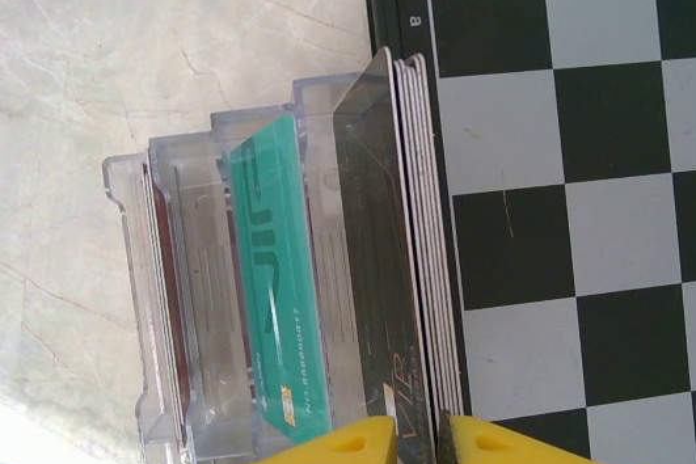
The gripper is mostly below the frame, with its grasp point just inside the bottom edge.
What two moves in the plane at right angles to the fingers would put the TCP in line with the chessboard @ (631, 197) (cm)?
right: 7.5 cm and up: 0.9 cm
am i left of the green card
no
How deep is the green card relative to the fingertips, in the gripper's pointing direction (cm)?
5.1 cm
What is the up/down distance the TCP must travel in the tool frame to align with the green card (cm)?
up: 0.6 cm
